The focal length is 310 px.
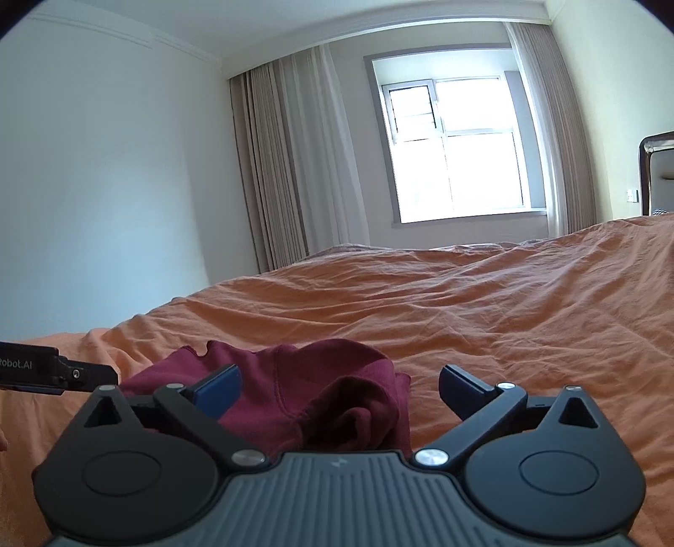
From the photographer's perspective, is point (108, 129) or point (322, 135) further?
point (322, 135)

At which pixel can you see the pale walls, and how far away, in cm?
(105,176), 139.1 cm

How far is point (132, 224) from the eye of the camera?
5.327 ft

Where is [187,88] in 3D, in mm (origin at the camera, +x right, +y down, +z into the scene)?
(-1287, -1752, 1999)

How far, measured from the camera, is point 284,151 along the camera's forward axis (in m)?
2.68

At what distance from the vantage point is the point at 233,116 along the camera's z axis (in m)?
2.65

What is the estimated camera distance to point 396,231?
2753 mm

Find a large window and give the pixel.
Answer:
[457, 152]

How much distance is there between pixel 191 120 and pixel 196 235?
3.313 ft

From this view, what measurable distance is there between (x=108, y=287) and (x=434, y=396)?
6.060 feet

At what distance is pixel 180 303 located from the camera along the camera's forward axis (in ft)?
1.99

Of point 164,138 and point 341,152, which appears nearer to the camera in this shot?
point 164,138

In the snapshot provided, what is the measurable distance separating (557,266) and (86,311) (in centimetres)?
197.4

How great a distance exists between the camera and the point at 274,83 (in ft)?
8.22

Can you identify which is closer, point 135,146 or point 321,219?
point 135,146

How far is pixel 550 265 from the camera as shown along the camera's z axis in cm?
54.6

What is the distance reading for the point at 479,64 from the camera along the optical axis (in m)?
2.32

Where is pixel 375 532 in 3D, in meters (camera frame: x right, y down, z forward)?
(0.006, 0.038, 0.039)

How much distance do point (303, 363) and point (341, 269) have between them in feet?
1.38
